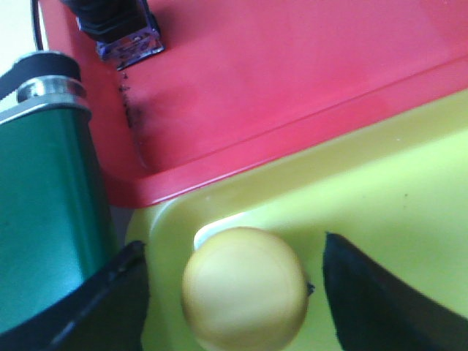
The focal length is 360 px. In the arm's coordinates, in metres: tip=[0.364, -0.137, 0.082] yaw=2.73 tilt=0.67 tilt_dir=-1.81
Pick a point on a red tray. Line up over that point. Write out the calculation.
Red tray: pixel (292, 81)
Where the gripper would land: (240, 265)
Gap right in the image ≈ 0.024 m
Gap up in the image ≈ 0.103 m
Image right, in the arm's axes = (cos(yaw), sin(yaw)) = (cos(2.73), sin(2.73)) = (-0.916, 0.400)
Image up, in the arm's axes = (-sin(yaw), cos(yaw)) = (-0.400, -0.916)
Move = gap right × image right + gap up × image up = 0.024 × (-0.916, 0.400) + 0.103 × (-0.400, -0.916) = (-0.063, -0.085) m
Target = tip + move = (0.364, -0.137) + (-0.063, -0.085) = (0.301, -0.222) m
Distance to move = √((-0.063)² + (-0.085)²) = 0.106 m
Lined up to begin with (within 0.02 m)? 0.106 ≥ 0.02, so no
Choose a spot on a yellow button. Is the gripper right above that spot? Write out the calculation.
Yellow button: pixel (246, 288)
Where the gripper would land: (240, 265)
Gap right in the image ≈ 0.003 m
Gap up in the image ≈ -0.006 m
Image right, in the arm's axes = (cos(yaw), sin(yaw)) = (cos(2.73), sin(2.73)) = (-0.916, 0.400)
Image up, in the arm's axes = (-sin(yaw), cos(yaw)) = (-0.400, -0.916)
Move = gap right × image right + gap up × image up = 0.003 × (-0.916, 0.400) + (-0.006) × (-0.400, -0.916) = (0.000, 0.007) m
Target = tip + move = (0.364, -0.137) + (0.000, 0.007) = (0.364, -0.130) m
Distance to move = √(0.000² + 0.007²) = 0.007 m
Lined up (within 0.02 m)? 0.007 < 0.02, so yes
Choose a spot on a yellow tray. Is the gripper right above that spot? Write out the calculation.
Yellow tray: pixel (380, 219)
Where the gripper would land: (240, 265)
Gap right in the image ≈ 0.062 m
Gap up in the image ≈ 0.023 m
Image right, in the arm's axes = (cos(yaw), sin(yaw)) = (cos(2.73), sin(2.73)) = (-0.916, 0.400)
Image up, in the arm's axes = (-sin(yaw), cos(yaw)) = (-0.400, -0.916)
Move = gap right × image right + gap up × image up = 0.062 × (-0.916, 0.400) + 0.023 × (-0.400, -0.916) = (-0.066, 0.004) m
Target = tip + move = (0.364, -0.137) + (-0.066, 0.004) = (0.298, -0.133) m
Distance to move = √((-0.066)² + 0.004²) = 0.066 m
Lined up (within 0.02 m)? 0.066 ≥ 0.02, so no
